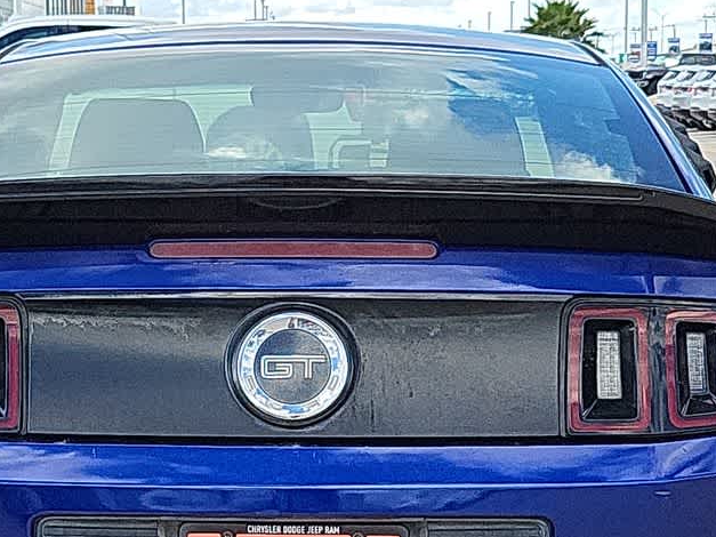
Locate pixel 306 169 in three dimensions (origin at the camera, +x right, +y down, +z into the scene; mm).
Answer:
(-107, -204, 3763)

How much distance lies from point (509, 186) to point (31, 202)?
756mm

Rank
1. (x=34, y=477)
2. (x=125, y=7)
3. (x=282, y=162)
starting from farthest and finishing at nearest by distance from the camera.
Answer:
1. (x=125, y=7)
2. (x=282, y=162)
3. (x=34, y=477)

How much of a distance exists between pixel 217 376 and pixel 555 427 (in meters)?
0.53

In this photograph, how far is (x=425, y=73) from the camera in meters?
4.07

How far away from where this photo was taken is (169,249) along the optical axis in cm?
280

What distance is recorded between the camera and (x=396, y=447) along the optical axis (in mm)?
2761

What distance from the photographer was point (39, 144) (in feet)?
12.7

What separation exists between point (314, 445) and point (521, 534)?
344 mm

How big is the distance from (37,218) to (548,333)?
814 mm

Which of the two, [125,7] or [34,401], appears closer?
[34,401]

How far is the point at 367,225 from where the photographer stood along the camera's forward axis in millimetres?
2800

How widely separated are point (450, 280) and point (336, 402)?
258 millimetres

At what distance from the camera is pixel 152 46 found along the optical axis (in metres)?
4.22

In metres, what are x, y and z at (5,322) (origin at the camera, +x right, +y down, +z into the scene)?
(-0.55, 0.08, 2.81)

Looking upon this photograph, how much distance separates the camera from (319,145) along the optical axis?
12.8 ft

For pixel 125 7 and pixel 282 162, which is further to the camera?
pixel 125 7

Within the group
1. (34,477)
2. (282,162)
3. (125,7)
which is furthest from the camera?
(125,7)

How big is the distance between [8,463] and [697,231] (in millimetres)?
1132

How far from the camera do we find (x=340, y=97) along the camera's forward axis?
3.96 m

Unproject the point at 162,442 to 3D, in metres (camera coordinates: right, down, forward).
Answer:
(-0.30, 0.27, 2.75)

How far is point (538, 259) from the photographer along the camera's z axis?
9.26ft

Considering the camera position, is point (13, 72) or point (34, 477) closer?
point (34, 477)
